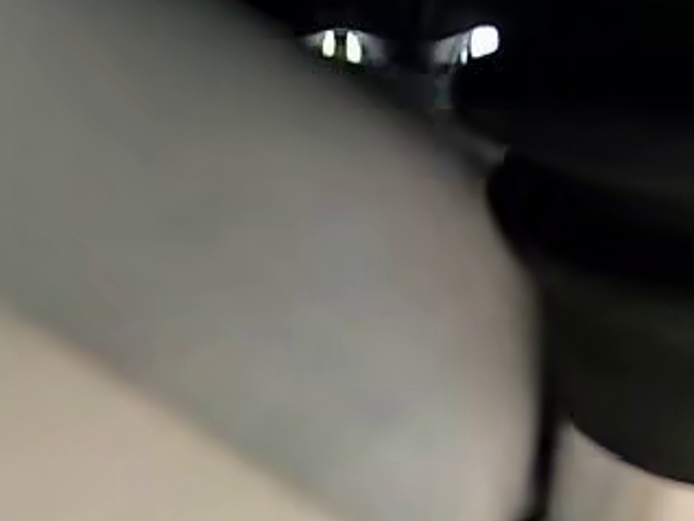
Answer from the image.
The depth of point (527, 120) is 84 mm.
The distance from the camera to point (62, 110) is 118 mm.
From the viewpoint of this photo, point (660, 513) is 119 mm away.
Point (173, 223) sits 125 mm from the camera.
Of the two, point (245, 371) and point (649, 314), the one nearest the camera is point (649, 314).
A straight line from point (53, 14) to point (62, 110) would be 18 mm long.
